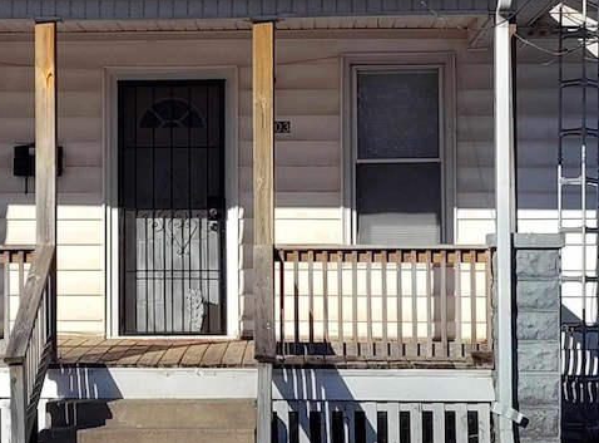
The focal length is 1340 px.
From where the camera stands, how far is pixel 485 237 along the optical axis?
10182 millimetres

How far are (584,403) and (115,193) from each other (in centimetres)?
407

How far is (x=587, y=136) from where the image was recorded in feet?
35.8

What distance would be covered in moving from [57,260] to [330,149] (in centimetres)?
244

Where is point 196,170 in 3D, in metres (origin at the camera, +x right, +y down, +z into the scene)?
(-0.87, -0.43, 11.25)

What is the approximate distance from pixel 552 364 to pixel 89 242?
3.97 m

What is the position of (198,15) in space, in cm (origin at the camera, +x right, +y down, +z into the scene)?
(-71, -146, 944)

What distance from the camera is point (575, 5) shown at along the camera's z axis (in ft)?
35.4

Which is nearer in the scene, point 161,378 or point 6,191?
point 161,378

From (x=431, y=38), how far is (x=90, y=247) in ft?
10.8

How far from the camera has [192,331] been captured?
1123 cm

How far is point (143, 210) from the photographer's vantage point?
36.8 feet

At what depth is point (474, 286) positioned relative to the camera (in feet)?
30.5

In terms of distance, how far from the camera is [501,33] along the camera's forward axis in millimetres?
9362

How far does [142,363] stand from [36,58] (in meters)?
2.27

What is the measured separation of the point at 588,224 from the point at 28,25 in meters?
4.82

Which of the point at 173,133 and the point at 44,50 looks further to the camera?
the point at 173,133

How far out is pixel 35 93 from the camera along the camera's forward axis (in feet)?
32.6

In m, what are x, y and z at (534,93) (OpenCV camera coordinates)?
(1.88, -1.03, 10.99)

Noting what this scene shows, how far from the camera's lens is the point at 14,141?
36.1ft
